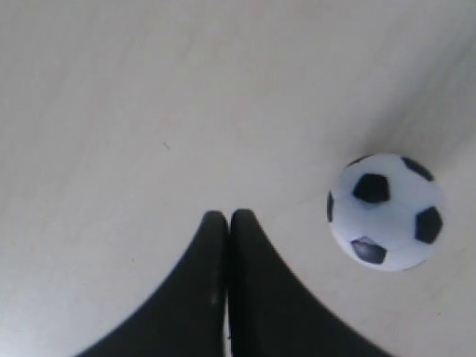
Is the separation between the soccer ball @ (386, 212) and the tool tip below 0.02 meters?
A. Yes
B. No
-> B
